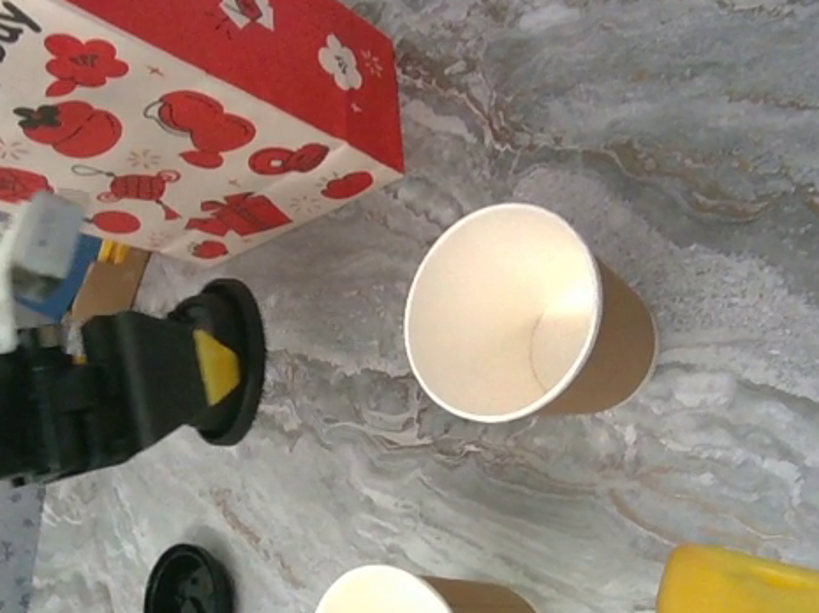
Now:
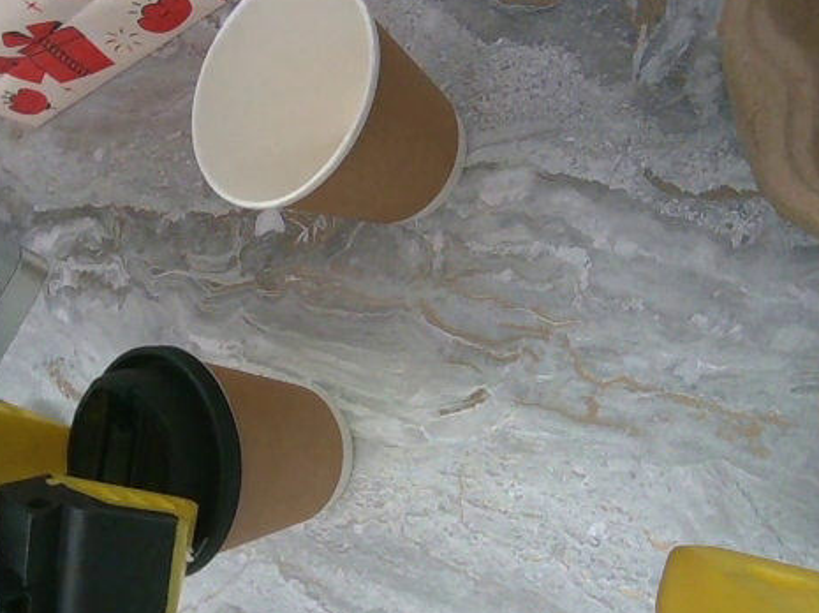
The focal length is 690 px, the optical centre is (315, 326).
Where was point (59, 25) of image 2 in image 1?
[251, 194]
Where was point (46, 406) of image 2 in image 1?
[211, 533]
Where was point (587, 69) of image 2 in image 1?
[791, 285]
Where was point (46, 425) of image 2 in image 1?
moved
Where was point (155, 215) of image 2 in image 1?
[329, 367]
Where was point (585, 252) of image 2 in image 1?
[796, 468]
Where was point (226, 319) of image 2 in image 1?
[401, 478]
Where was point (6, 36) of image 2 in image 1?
[204, 203]
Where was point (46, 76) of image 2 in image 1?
[230, 231]
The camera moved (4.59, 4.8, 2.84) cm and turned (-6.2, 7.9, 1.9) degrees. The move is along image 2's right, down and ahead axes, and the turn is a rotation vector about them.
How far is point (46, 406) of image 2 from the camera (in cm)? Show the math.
In image 1: (211, 533)
Lens distortion: small
With the camera's turn undone = (211, 533) rotated by (6.2, -7.9, -1.9) degrees = (121, 464)
Disparity in x = 121 − 46 = 75 px
Pixels from centre = 121 − 315 = -194 px
Depth = (focal length × move right − pixels from centre × move ahead) ÷ disparity = (690 × 4.59 − (-194) × 2.84) ÷ 75 = (3167.1 − (-550.96)) ÷ 75 = 3718.06 ÷ 75 = 49.6 cm
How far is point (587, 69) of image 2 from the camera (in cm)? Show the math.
In image 1: (791, 285)
Lens distortion: small
With the camera's turn undone = (791, 285) rotated by (6.2, -7.9, -1.9) degrees = (664, 202)
Disparity in y = 202 − 69 = 133 px
Pixels from centre = 202 − 326 = -124 px
Depth = (focal length × move down − pixels from centre × move ahead) ÷ disparity = (690 × 4.8 − (-124) × 2.84) ÷ 133 = (3312 − (-352.16)) ÷ 133 = 3664.16 ÷ 133 = 27.6 cm
